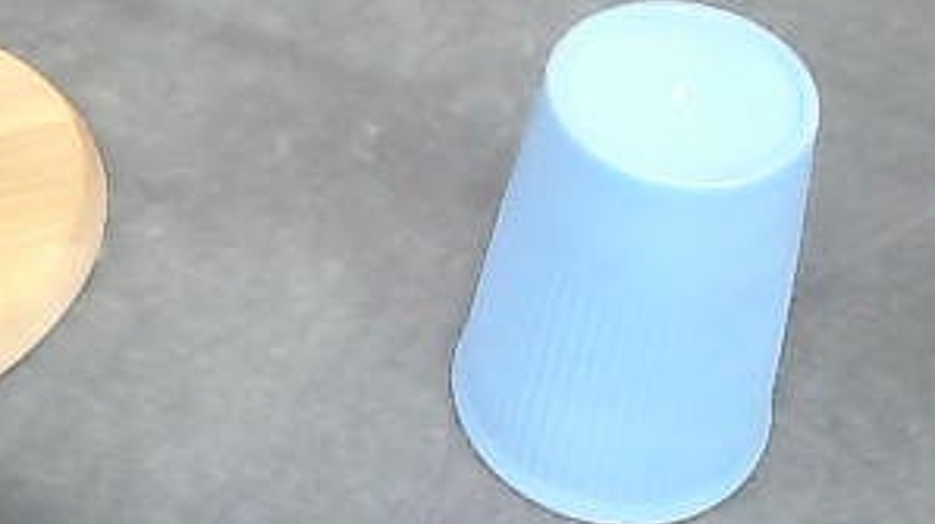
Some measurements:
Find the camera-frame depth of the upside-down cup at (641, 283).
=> 11.6 inches
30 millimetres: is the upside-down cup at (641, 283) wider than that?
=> yes
